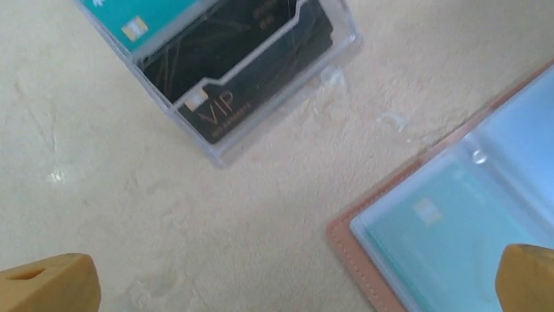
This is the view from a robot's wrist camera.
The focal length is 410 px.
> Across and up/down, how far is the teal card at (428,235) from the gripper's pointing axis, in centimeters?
5.9 right and 5.1 down
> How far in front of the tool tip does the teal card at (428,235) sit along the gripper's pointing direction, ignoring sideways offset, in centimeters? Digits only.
6.7
